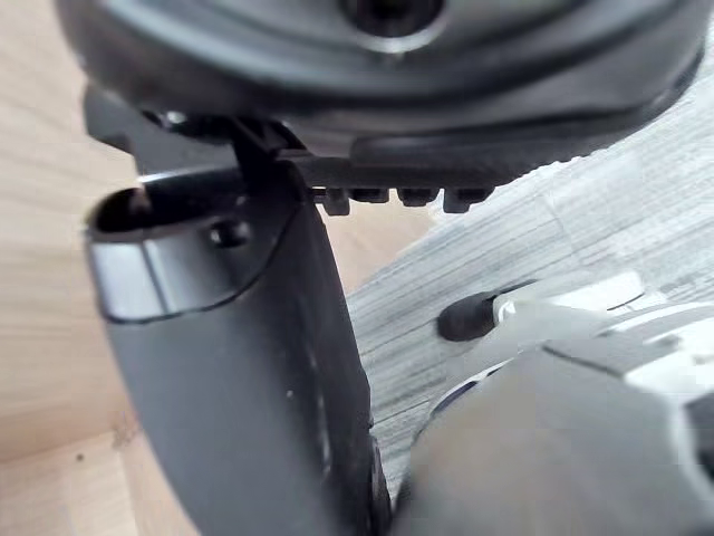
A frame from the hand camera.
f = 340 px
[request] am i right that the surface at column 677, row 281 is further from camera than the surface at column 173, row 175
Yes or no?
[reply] Yes.
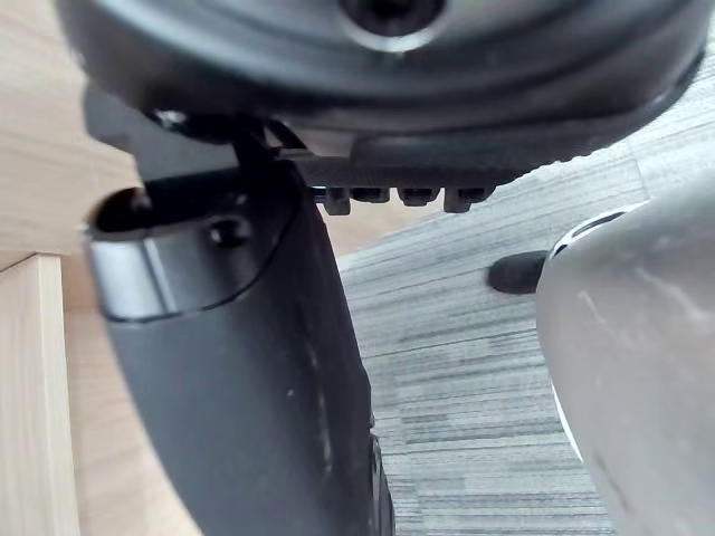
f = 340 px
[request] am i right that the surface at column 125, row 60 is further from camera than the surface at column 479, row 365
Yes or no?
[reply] No.
